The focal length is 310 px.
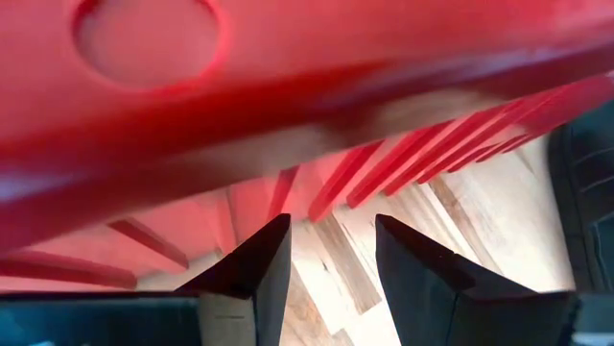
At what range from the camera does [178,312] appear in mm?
35

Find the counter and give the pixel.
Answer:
[336,259]

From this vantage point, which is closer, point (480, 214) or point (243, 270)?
point (243, 270)

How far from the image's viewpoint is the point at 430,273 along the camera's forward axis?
0.068 meters

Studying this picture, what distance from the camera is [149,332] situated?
0.036 metres

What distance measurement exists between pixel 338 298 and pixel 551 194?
0.219m

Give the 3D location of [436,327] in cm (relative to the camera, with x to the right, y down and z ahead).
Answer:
(2.7, 3.3, 6.6)

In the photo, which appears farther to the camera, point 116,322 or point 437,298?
point 437,298

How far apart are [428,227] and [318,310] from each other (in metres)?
0.107

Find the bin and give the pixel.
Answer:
(289, 126)

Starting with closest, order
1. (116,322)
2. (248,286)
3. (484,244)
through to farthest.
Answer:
(116,322), (248,286), (484,244)

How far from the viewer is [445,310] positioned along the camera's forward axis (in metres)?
0.063

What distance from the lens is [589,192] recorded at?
253 millimetres

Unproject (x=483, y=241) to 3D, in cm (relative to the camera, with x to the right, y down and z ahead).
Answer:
(14.0, 5.3, 24.8)

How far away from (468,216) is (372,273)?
9.9 centimetres

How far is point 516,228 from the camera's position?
10.14 inches

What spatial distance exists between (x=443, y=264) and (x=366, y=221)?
0.535 feet

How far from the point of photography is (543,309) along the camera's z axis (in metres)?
0.040

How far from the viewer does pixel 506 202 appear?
0.265 metres
